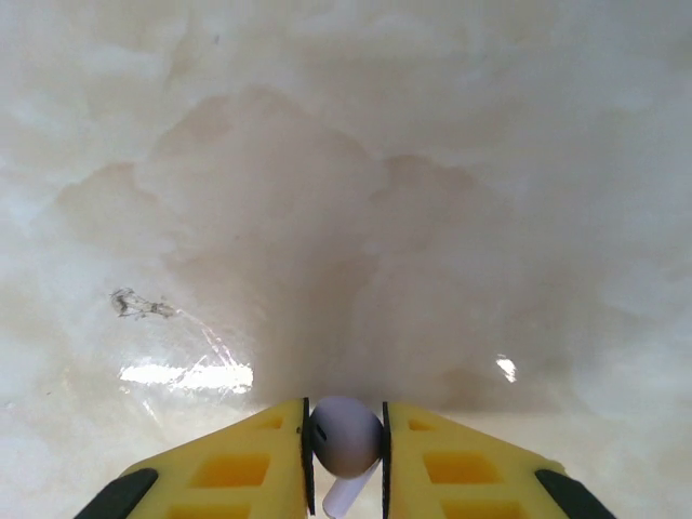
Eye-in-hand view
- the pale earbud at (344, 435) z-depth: 8.6 cm
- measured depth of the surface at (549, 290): 9.2 cm
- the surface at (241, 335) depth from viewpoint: 9.7 cm
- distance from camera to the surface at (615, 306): 9.2 cm
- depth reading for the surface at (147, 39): 8.1 cm
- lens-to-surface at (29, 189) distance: 8.9 cm
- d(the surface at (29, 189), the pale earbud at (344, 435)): 8.4 cm
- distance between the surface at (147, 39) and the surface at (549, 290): 9.6 cm
